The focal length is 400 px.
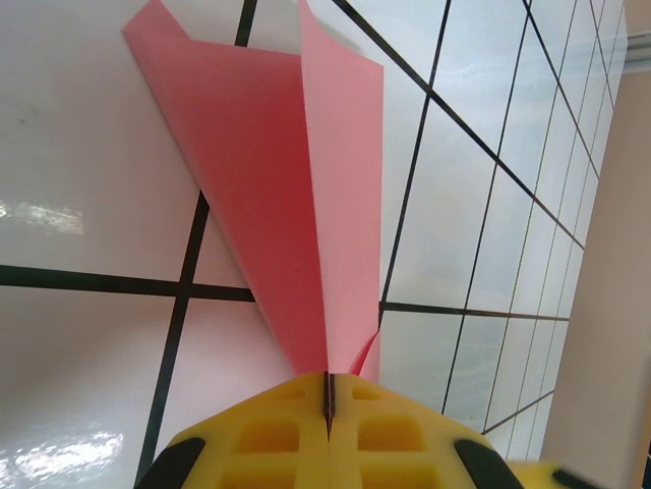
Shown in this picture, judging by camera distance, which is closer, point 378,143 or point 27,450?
point 27,450

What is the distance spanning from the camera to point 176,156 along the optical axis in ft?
0.325

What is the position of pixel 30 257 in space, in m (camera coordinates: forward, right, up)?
(0.080, -0.059, -0.002)

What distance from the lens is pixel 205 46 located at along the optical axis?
100 mm

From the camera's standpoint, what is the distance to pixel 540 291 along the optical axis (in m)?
0.405

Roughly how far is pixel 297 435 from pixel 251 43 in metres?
0.098

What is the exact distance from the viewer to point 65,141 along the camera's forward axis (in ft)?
0.266

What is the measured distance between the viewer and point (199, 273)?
4.30 inches

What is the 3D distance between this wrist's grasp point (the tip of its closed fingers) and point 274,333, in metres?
0.044

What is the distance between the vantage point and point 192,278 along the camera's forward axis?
108mm

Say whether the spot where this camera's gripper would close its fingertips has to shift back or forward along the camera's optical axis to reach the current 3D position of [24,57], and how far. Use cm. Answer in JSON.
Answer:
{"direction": "back", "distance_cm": 2.0}

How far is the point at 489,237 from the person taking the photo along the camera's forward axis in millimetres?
271

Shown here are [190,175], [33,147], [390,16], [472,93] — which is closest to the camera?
[33,147]

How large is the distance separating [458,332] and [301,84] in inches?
7.55

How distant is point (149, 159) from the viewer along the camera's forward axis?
9.4 centimetres

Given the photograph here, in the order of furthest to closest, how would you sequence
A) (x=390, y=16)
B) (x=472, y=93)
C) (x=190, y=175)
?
(x=472, y=93) → (x=390, y=16) → (x=190, y=175)

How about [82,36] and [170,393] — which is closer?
[82,36]

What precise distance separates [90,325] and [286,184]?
0.066 metres

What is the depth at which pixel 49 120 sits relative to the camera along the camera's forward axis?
79mm

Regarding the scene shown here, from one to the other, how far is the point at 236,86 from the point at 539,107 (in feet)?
0.932

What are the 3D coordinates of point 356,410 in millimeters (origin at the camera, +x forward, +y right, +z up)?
(73, 6, -30)

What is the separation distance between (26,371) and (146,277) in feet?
0.099

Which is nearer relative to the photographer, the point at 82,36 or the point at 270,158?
the point at 82,36

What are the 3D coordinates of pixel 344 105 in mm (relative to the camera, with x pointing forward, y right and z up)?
(140, 7, 49)

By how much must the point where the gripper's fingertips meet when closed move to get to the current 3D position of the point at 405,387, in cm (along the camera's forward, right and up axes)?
(11.8, 4.2, -4.0)

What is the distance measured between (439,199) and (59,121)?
170 millimetres

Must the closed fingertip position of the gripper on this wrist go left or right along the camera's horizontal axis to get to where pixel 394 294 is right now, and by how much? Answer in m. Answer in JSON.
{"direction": "right", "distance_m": 0.031}
